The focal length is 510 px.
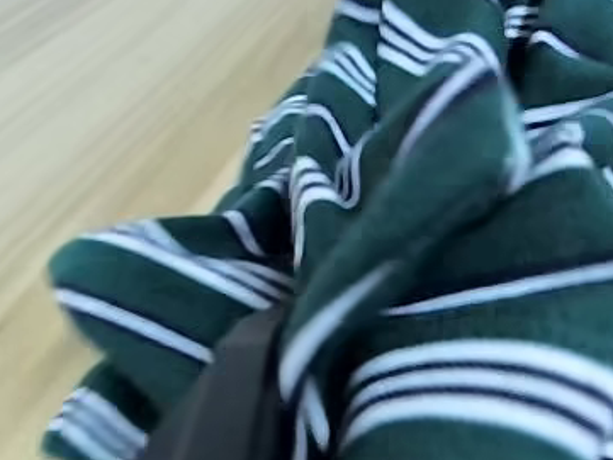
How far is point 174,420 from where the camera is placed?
0.197 ft

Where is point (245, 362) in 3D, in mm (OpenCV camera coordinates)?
(-8, 17, 65)

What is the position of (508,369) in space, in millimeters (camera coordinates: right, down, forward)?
(25, 17, 63)

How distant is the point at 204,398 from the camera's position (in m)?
0.061

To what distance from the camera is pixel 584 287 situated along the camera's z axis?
6.7 cm

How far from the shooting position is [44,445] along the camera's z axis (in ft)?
0.383

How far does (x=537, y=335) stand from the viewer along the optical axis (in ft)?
0.212

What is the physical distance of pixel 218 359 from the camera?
0.067 metres

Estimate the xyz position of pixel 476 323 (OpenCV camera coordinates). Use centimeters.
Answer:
(2.2, 1.2, 6.7)

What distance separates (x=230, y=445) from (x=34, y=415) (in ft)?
0.303

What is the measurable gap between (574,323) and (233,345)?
4.4 centimetres

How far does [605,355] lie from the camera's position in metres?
0.063

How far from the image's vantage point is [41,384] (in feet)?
0.418

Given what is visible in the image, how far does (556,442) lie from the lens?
0.058 metres
